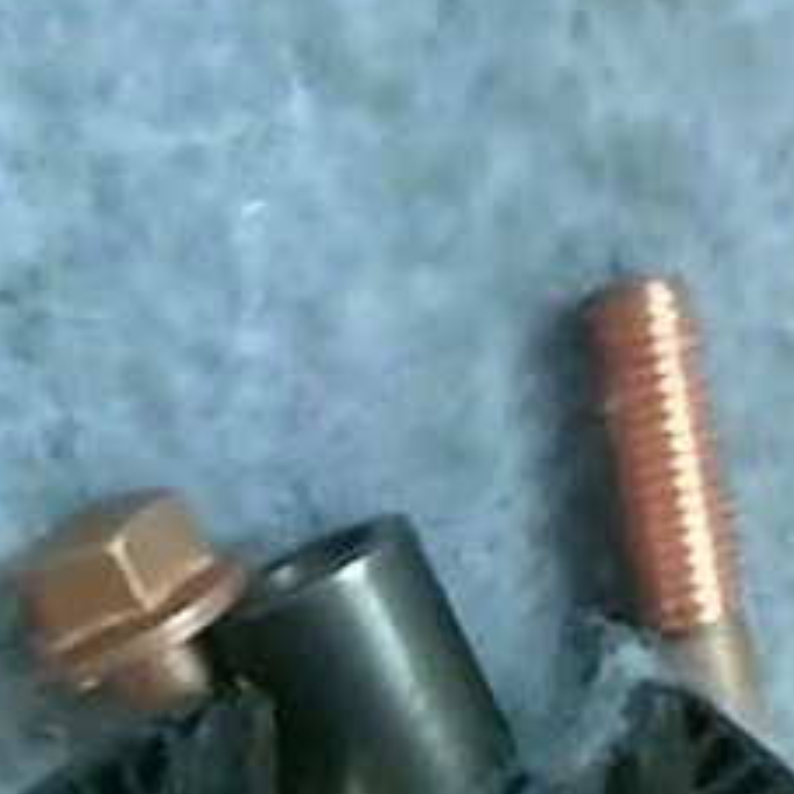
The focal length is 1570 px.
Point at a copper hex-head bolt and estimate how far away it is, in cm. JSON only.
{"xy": [680, 533], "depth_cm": 12.1}
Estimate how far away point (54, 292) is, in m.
0.124
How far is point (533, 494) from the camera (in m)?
0.127
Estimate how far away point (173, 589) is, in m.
0.114
